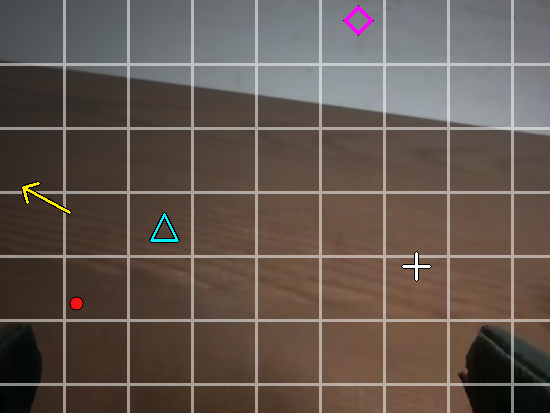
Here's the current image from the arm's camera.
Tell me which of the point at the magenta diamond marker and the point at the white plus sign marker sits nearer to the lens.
The point at the white plus sign marker.
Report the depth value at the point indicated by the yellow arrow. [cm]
About 39.1 centimetres.
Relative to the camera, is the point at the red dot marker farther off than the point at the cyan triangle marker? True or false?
False.
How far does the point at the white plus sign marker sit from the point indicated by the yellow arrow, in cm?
About 34.2 centimetres.
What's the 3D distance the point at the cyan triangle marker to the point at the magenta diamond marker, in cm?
About 34.4 centimetres.
